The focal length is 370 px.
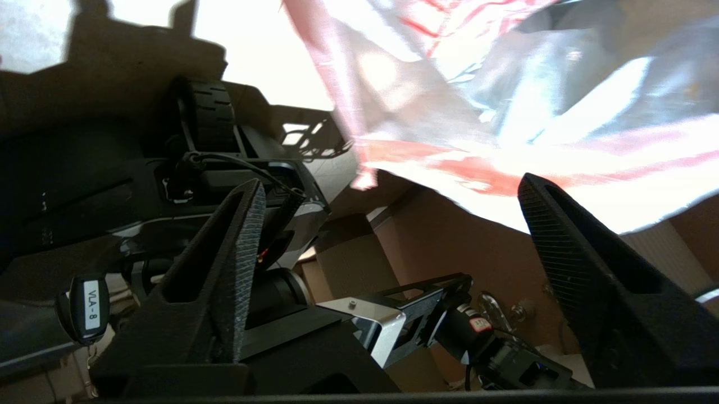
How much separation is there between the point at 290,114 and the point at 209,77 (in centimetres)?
20.1

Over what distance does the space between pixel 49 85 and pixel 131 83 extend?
95 millimetres

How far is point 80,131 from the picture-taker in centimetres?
50.3

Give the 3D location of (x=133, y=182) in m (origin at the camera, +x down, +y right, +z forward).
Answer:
(-0.029, -0.250, 0.401)

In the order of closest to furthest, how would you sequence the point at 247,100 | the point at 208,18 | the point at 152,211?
the point at 152,211, the point at 208,18, the point at 247,100

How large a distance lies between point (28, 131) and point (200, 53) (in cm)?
26.9

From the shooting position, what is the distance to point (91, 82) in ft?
1.653

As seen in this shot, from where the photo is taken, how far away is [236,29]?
52.9cm

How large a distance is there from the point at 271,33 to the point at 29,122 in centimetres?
36.6

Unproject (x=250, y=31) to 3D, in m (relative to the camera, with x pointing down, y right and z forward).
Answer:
(-0.264, -0.164, 0.541)

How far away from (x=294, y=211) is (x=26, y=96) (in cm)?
38.3

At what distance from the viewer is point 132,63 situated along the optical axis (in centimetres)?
50.5

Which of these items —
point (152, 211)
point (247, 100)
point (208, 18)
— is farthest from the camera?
point (247, 100)

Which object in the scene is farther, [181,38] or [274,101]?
[274,101]

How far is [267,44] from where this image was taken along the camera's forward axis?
574 mm

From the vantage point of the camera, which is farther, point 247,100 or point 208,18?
point 247,100

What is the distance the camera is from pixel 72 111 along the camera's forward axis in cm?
52.7

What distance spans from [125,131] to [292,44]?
0.291 m

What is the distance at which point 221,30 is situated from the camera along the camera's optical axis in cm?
51.9

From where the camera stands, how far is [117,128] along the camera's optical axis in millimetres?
541

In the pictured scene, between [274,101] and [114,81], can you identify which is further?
[274,101]

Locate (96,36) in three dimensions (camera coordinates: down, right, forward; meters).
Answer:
(-0.215, -0.331, 0.453)

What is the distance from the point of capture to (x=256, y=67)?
1.990 feet
